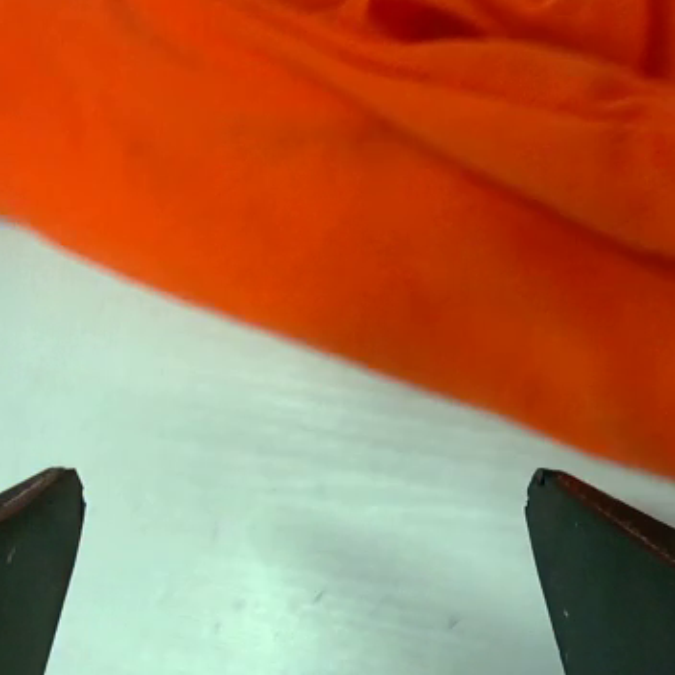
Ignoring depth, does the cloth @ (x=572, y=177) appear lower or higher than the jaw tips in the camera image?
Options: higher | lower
higher

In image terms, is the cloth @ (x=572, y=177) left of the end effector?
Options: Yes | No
No

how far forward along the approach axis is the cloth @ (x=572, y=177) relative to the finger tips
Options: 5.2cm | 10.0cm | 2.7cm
5.2cm

